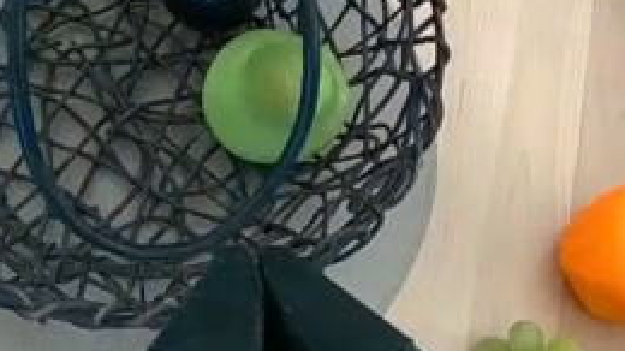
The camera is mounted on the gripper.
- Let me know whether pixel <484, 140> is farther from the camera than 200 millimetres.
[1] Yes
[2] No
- 1
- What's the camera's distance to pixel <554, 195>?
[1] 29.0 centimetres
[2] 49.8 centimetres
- 2
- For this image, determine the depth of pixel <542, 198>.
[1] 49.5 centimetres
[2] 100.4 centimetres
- 1
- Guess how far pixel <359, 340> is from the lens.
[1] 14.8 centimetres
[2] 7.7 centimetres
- 2
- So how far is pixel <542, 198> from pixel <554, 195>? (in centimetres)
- 0.8 centimetres
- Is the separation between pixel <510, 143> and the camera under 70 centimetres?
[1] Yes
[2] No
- 1
